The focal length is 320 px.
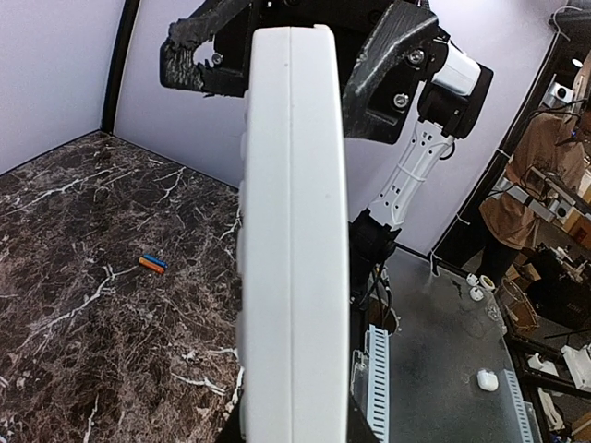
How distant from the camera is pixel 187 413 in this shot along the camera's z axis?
12.12 inches

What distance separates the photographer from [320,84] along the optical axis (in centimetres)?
6.1

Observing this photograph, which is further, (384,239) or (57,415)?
(384,239)

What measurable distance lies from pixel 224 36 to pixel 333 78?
3.90 inches

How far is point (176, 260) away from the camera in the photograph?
500 mm

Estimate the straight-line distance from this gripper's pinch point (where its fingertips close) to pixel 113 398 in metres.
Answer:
0.313

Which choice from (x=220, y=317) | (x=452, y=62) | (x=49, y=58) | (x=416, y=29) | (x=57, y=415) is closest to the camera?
(x=416, y=29)

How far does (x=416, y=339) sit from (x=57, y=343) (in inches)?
23.09

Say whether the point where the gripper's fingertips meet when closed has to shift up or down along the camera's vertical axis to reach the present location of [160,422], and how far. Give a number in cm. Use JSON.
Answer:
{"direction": "down", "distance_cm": 16.9}

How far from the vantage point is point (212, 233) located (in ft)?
1.951

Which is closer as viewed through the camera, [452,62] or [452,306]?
[452,62]

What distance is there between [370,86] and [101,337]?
41.1 cm

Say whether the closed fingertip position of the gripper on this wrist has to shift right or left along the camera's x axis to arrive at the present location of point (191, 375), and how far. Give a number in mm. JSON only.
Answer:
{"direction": "left", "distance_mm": 123}

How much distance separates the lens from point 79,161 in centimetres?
60.8

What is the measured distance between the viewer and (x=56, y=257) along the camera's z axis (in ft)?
1.303

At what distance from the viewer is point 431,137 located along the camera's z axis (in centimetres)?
45.7

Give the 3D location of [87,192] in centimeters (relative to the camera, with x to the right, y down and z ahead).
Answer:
(-39.9, -6.0, 54.2)

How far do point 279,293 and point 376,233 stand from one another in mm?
508

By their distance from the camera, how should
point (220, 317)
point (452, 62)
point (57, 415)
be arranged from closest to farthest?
point (57, 415) → point (452, 62) → point (220, 317)

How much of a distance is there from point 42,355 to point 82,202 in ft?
1.057

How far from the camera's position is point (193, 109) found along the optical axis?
77.0 cm

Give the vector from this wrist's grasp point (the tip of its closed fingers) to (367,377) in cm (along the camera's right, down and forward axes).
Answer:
(12.0, 18.3, 34.4)

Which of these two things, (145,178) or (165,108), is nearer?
(145,178)

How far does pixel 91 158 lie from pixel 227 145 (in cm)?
34.8

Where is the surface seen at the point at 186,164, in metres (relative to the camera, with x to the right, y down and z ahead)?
(-0.282, -0.162, 0.845)

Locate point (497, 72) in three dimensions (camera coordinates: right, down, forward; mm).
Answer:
(483, -347, 563)

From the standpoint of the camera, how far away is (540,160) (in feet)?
1.935
